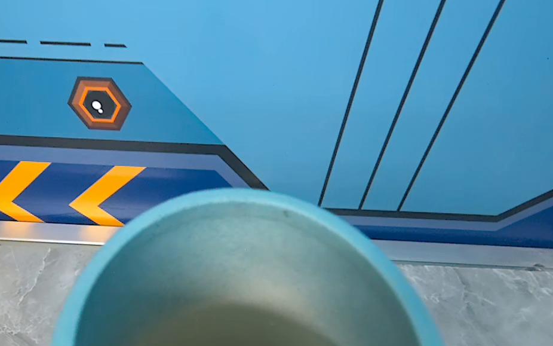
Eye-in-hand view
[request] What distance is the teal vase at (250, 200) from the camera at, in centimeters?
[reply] The teal vase at (250, 200) sits about 8.9 cm away.
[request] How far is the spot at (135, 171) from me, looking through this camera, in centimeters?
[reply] Maybe 33.7 cm.
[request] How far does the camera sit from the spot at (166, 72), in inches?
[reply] It's 11.2 in away.
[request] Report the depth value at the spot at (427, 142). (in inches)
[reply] I'd say 13.7 in.
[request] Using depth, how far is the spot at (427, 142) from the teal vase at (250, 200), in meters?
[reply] The distance is about 0.288 m.
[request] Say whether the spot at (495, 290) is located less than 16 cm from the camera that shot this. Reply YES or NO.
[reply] NO
